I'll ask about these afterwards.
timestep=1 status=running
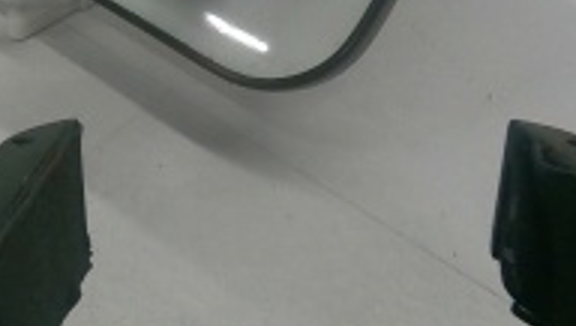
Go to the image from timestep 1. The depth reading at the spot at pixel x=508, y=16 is 26.3 cm.
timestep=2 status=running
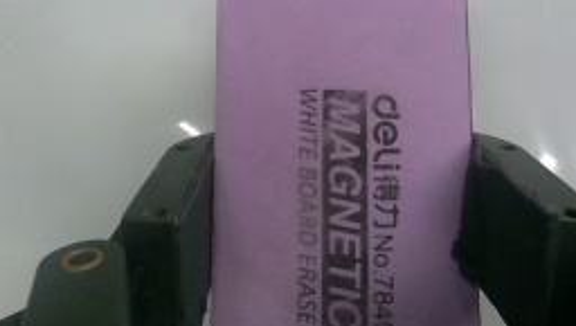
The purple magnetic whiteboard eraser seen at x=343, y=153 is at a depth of 9.4 cm.
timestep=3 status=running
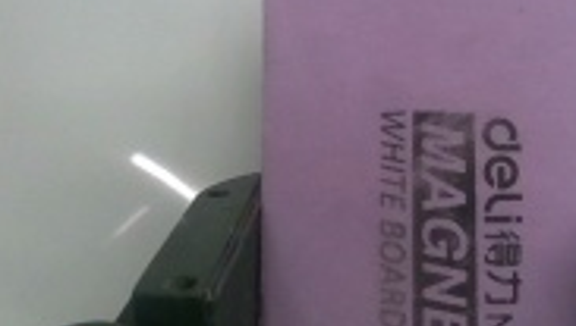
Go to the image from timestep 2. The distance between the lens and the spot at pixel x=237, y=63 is 9.5 cm.
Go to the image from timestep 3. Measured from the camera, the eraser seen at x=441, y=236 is 9.0 cm away.
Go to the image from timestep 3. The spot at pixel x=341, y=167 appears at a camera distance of 9.3 cm.
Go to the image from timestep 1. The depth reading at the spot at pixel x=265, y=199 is 18.8 cm.
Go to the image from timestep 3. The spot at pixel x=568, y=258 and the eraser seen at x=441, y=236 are 1.7 cm apart.
